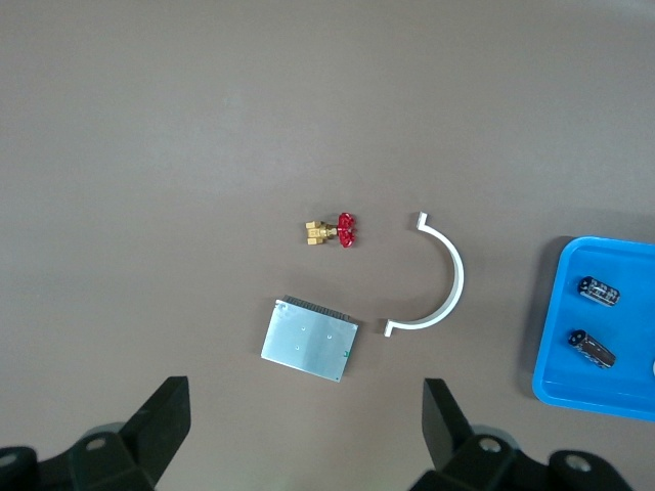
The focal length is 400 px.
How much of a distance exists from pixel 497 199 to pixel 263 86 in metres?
0.39

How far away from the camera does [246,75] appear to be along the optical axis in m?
0.60

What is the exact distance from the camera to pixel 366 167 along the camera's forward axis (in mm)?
602

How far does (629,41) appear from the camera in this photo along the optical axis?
1.810 feet

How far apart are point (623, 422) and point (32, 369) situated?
39.12 inches

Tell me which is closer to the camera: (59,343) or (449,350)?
(449,350)

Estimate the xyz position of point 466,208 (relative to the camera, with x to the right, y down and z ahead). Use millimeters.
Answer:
(205, -63, 599)

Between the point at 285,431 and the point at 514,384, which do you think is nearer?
the point at 514,384

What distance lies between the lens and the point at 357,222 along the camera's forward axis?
0.61 m

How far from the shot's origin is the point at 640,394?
61.2 cm

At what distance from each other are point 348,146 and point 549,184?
0.997ft

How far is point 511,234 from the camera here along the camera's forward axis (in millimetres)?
600

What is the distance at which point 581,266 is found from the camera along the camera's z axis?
0.59 m

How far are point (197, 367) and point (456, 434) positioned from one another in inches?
24.77

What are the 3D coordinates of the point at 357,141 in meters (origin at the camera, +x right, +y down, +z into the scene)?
(0.041, -0.163, 0.598)

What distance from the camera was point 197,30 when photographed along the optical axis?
0.59m

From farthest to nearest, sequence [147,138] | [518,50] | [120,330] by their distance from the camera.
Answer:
[120,330] > [147,138] > [518,50]

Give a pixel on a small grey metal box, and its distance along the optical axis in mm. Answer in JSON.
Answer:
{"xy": [308, 349], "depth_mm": 609}

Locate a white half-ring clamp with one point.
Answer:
(459, 277)

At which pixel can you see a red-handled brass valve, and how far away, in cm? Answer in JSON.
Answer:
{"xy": [333, 232], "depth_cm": 59.4}
